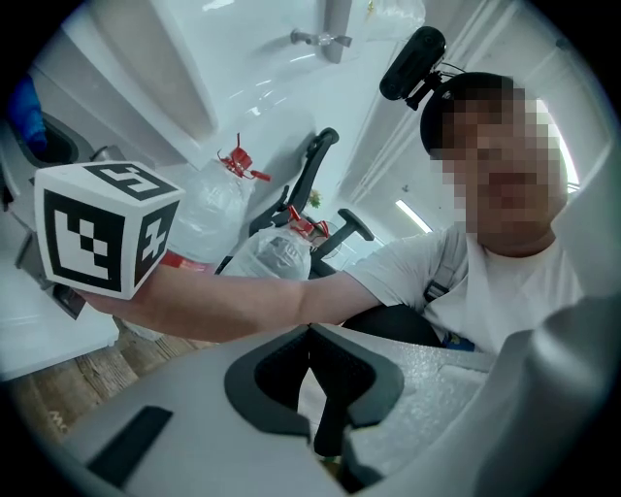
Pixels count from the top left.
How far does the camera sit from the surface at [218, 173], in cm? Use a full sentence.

Looking through the camera, the surface at [218, 173] is about 25.8 centimetres away.

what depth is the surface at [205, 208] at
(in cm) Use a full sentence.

From the lens, the surface at [205, 208] is about 24.1 centimetres away.

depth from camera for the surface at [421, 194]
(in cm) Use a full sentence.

Seen from the camera, the surface at [421, 194] lies at a depth of 298.6 centimetres.

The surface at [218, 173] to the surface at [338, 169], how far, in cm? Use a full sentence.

The 3D distance between the surface at [218, 173] and the surface at [338, 169] comes to 235.5 centimetres.

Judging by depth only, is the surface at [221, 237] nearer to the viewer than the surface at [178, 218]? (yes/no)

no

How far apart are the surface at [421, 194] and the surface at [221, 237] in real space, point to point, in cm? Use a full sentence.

In the real scene, the surface at [421, 194] and the surface at [221, 237] are separated by 419.7 centimetres, point to point.

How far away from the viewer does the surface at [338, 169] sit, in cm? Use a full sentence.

The scene depth at the surface at [338, 169] is 220.5 centimetres.

